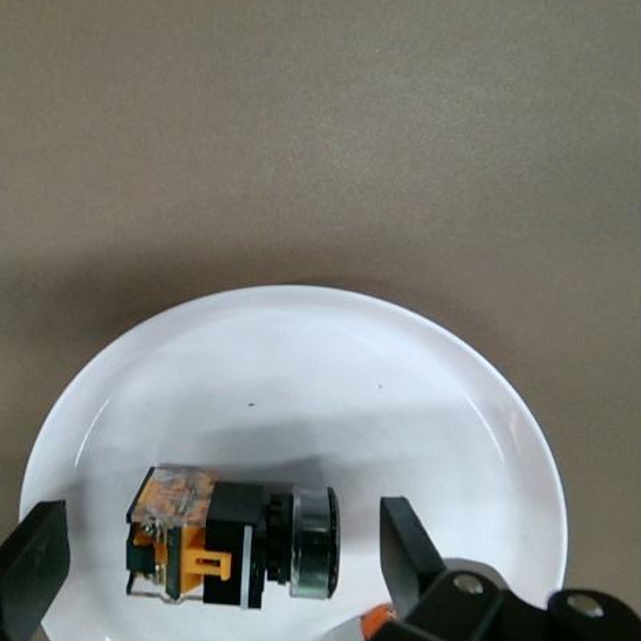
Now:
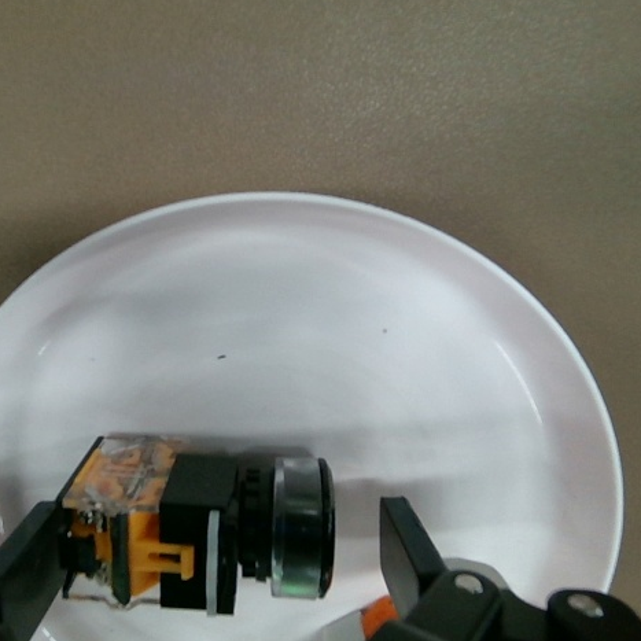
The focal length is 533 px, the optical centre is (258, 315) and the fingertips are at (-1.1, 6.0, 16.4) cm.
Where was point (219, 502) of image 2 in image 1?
[251, 520]
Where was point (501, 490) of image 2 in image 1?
[473, 509]
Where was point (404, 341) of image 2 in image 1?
[395, 394]
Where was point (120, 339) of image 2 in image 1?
[171, 390]
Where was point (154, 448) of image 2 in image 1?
[196, 476]
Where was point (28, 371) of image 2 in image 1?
[98, 414]
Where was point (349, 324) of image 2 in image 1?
[352, 380]
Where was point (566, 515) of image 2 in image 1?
[525, 528]
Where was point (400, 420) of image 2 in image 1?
[391, 455]
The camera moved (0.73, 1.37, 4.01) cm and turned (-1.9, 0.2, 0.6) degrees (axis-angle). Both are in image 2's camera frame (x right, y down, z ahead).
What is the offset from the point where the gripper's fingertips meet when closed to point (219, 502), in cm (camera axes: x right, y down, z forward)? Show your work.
Same point in image 1: (251, 520)
Lens distortion: small
With the camera's turn undone = (251, 520) rotated by (1.9, -0.2, -0.6) degrees = (251, 500)
Disparity in x = 251 - 219 = 32 px
Pixels from centre = 251 - 258 = -7 px
Depth = (focal length * move right - pixels from centre * move ahead) / disparity = (533 * 0.73 - (-7) * 4.01) / 32 = (389.09 - (-28.07)) / 32 = 417.16 / 32 = 13.0 cm
Right of the camera = (x - centre x) * depth / focal length = (219 - 258) * 13.0 / 533 = -1.0 cm
Down from the camera = (y - centre y) * depth / focal length = (502 - 315) * 13.0 / 533 = 4.6 cm
Offset = (right, down, depth) - fingertips = (-1.0, 4.6, 13.0) - (-1.1, 6.0, 16.4) = (0.1, -1.4, -3.4) cm
Between the fingers? maybe
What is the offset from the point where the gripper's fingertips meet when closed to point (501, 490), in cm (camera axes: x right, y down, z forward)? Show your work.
Same point in image 1: (473, 509)
Lens distortion: small
With the camera's turn undone = (473, 509) rotated by (1.9, -0.2, -0.6) degrees = (470, 487)
Disparity in x = 470 - 501 = -31 px
Pixels from centre = 470 - 258 = 212 px
Depth = (focal length * move right - pixels from centre * move ahead) / disparity = (533 * 0.73 - 212 * 4.01) / (-31) = (389.09 - 850.12) / (-31) = -461.03 / (-31) = 14.9 cm
Right of the camera ≈ 6.9 cm
Down from the camera ≈ 5.0 cm
Offset = (right, down, depth) - fingertips = (6.9, 5.0, 14.9) - (-1.1, 6.0, 16.4) = (8.0, -1.0, -1.5) cm
Between the fingers? no
